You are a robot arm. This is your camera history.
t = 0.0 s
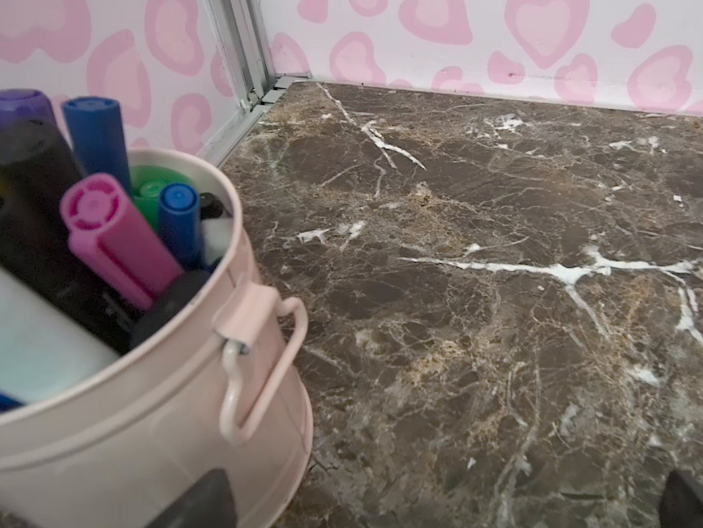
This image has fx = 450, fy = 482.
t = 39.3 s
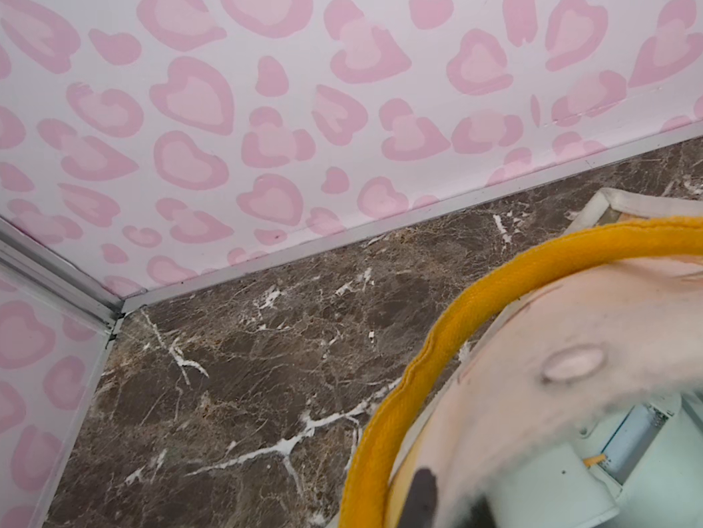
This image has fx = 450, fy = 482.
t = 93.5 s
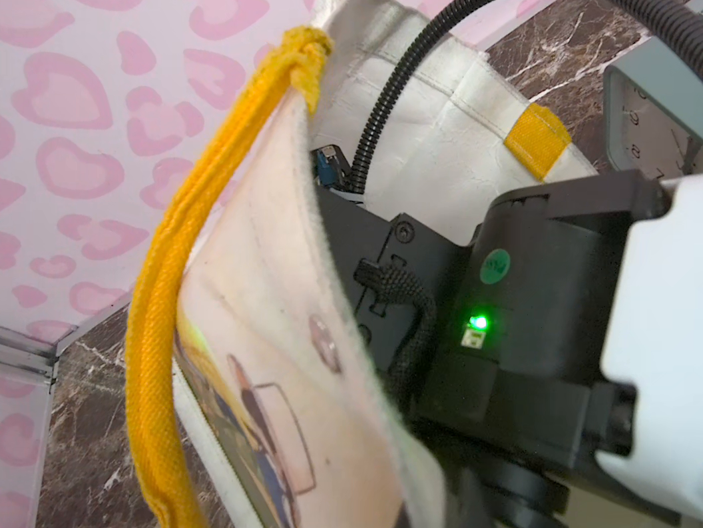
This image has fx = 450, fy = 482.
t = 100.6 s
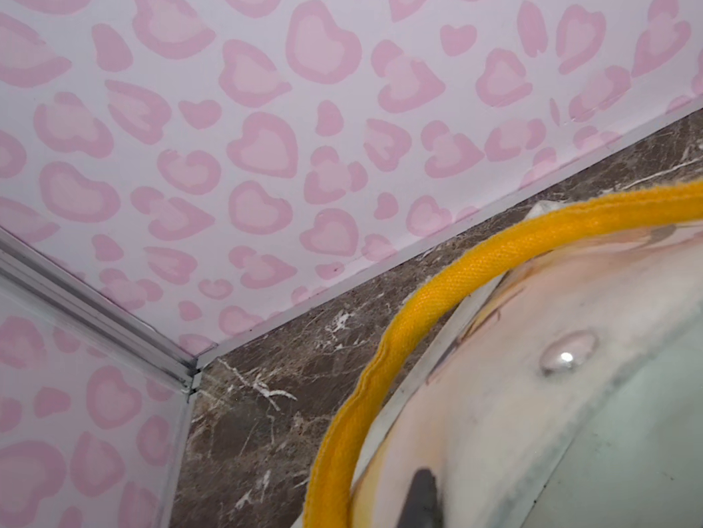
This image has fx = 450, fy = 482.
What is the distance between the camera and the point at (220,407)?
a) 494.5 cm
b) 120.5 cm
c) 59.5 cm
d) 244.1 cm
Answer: c
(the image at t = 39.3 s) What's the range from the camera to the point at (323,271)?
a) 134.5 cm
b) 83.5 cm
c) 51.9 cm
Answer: c
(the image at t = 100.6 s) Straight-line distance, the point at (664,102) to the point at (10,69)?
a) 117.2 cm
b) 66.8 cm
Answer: b
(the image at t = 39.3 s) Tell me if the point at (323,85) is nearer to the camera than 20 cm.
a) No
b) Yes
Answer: a
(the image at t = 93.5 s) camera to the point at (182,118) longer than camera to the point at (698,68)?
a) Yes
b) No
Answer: a
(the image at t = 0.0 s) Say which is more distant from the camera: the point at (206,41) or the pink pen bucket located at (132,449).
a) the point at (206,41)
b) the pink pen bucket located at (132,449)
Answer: a
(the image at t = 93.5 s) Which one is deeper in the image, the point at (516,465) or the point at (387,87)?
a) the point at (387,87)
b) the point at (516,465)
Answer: a
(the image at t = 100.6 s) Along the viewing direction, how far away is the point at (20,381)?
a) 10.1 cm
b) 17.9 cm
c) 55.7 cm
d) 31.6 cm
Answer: c
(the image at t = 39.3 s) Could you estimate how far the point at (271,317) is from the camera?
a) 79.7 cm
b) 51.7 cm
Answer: b
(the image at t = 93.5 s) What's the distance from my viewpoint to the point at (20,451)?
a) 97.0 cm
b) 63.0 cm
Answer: b
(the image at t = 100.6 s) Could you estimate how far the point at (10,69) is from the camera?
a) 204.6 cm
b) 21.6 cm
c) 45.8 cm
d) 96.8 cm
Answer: c
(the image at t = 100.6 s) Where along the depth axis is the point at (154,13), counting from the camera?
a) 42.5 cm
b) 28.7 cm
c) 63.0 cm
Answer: a
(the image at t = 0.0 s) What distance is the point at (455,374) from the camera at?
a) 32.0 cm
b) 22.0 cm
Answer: b
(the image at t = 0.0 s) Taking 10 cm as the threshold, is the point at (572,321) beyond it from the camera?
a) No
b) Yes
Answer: b
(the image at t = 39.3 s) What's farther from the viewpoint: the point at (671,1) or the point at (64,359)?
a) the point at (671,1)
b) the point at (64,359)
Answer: b
